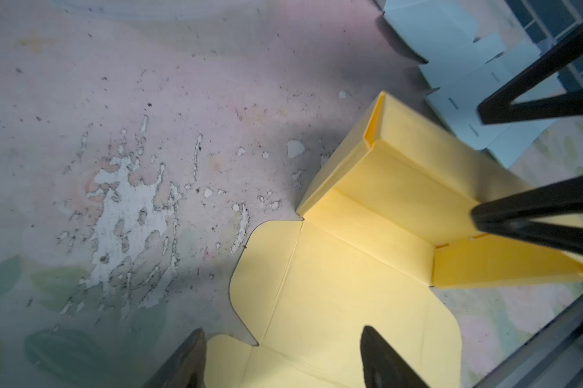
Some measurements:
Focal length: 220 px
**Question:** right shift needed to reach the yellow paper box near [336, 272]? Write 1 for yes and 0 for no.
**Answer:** 1

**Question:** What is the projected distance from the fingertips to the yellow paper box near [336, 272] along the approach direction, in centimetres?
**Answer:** 8.9 centimetres.

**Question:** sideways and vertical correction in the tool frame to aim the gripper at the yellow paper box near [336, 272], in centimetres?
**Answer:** Right: 5.1 centimetres; down: 4.5 centimetres.

